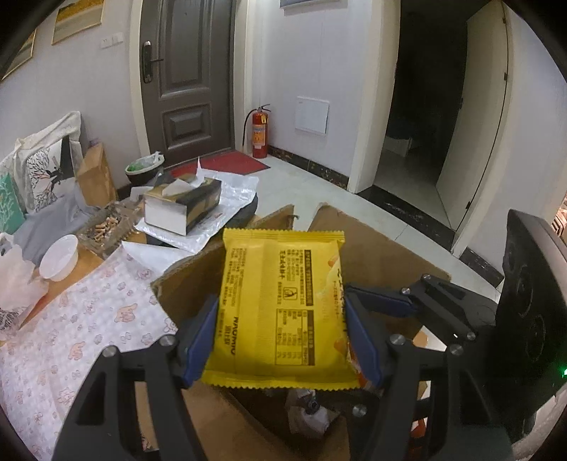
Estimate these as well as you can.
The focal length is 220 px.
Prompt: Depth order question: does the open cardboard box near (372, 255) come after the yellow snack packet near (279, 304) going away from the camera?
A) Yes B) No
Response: A

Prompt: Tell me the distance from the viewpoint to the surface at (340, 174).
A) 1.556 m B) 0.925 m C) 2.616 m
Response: A

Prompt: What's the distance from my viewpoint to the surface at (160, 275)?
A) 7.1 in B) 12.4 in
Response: B

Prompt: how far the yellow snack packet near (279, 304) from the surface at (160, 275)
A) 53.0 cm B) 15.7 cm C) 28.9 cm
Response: C

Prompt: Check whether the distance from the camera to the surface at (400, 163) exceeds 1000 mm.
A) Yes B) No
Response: A

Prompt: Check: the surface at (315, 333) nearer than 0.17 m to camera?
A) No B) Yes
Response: B

